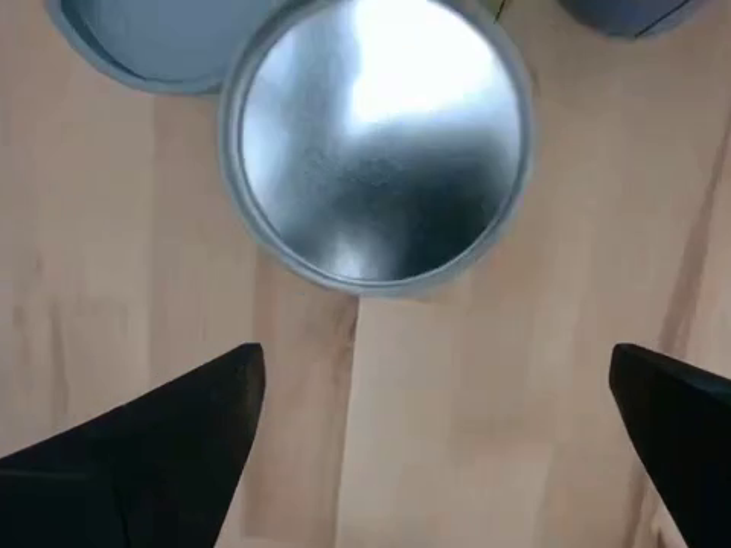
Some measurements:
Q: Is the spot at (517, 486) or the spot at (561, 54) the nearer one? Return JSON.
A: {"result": "spot at (561, 54)"}
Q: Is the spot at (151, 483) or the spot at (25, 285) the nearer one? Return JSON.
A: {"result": "spot at (151, 483)"}
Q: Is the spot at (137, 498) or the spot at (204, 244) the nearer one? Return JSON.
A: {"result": "spot at (137, 498)"}
